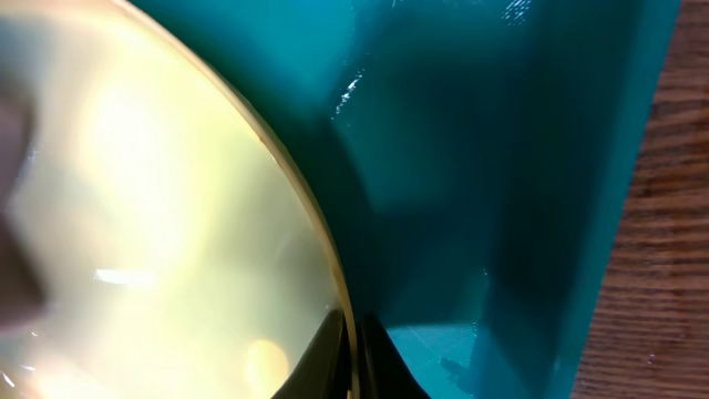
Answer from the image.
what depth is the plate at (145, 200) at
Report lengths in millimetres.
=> 104 millimetres
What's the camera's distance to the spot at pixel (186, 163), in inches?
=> 3.8 inches
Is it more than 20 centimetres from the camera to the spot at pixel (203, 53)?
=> No
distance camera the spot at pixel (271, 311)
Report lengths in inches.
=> 4.1 inches
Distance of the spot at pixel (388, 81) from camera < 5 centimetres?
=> No
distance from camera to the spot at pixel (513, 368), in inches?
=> 3.5 inches
